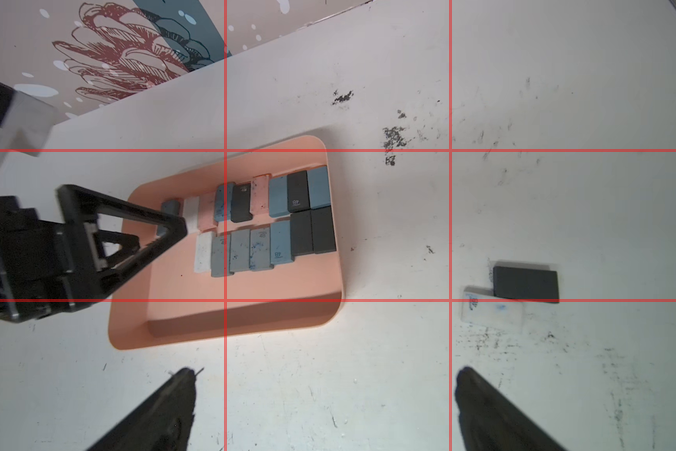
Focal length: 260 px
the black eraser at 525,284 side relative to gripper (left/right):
right
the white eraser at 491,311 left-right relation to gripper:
right
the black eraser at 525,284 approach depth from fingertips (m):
0.119
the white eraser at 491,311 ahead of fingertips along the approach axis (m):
0.110
